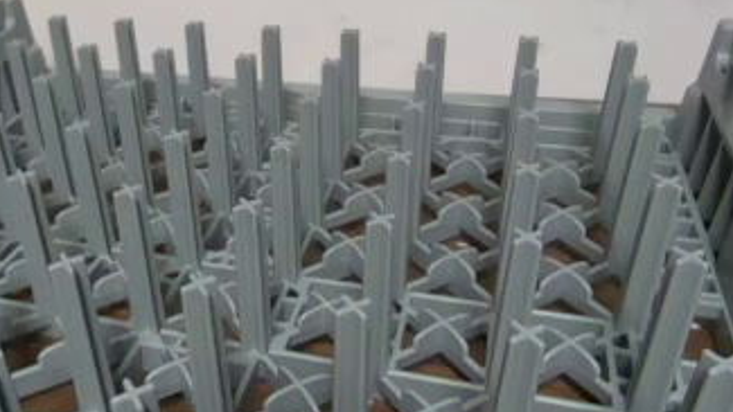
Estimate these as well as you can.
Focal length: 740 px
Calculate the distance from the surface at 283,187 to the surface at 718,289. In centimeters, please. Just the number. 21.3
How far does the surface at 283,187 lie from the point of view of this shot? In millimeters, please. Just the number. 343
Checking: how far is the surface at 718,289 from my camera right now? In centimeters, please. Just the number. 38.0
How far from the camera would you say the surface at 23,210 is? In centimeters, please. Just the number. 33.5
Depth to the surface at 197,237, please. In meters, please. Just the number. 0.371
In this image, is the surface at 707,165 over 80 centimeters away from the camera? no
